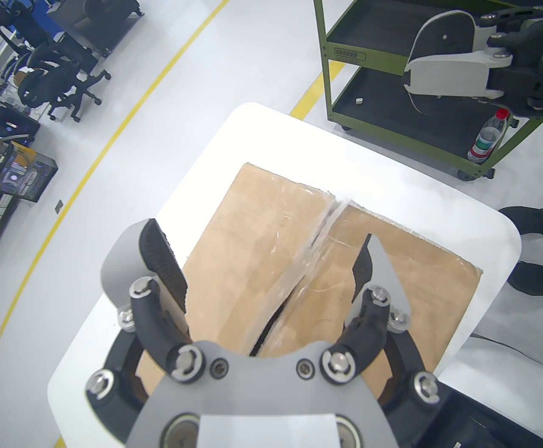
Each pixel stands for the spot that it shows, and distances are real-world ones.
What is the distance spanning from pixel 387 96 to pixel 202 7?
7.405 feet

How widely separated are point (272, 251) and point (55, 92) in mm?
3047

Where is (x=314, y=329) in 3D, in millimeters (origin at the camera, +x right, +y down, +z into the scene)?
(43, 89, 170)

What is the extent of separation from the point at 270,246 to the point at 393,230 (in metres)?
0.11

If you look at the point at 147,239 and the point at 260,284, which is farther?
the point at 260,284

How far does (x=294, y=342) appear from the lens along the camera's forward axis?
171 millimetres

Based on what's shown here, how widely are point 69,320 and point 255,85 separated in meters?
2.14

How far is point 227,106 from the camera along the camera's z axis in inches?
54.40

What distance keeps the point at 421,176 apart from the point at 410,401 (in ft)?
1.18

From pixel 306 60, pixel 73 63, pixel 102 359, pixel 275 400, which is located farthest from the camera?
pixel 73 63

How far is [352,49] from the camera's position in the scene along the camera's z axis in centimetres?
60.6

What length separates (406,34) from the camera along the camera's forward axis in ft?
1.89

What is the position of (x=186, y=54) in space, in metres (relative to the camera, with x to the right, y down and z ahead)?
(-0.698, -1.530, 1.727)

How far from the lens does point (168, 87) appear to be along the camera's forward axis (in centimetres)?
168.1

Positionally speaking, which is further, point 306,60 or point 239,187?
point 306,60

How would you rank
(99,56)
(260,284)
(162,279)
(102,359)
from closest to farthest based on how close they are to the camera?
(162,279) → (260,284) → (102,359) → (99,56)

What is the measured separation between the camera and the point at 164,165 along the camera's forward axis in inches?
56.76

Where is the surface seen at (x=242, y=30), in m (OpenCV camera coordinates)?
(-0.174, -1.590, 1.561)

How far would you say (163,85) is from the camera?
1.71 metres

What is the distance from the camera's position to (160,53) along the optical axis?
1891 mm

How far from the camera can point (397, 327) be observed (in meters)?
0.08

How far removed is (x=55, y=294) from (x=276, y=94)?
225.5 centimetres

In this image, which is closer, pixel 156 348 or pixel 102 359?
pixel 156 348
